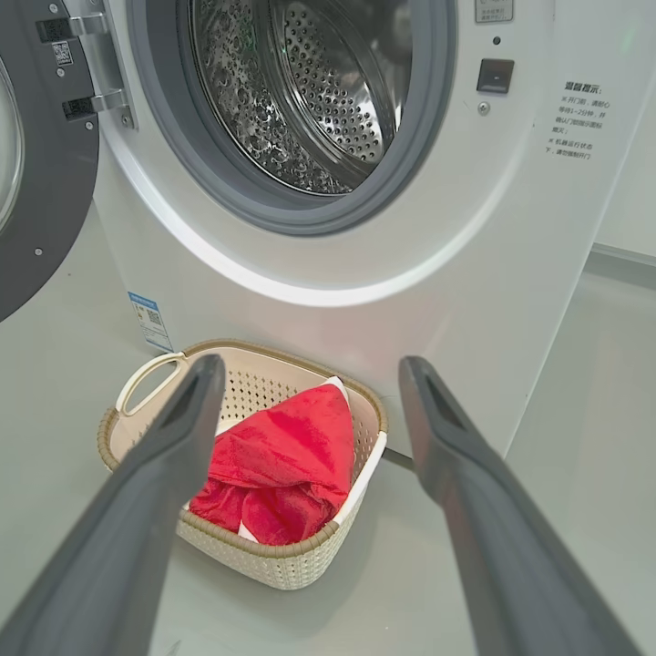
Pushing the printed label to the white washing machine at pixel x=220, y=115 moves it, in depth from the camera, farther
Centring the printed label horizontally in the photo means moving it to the left.
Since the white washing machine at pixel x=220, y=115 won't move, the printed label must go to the left in the image to meet it.
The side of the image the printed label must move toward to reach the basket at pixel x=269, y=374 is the left.
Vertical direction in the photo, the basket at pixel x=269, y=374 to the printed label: up.
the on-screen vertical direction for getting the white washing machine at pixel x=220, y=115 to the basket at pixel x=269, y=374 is down
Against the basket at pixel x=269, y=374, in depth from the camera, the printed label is closer.
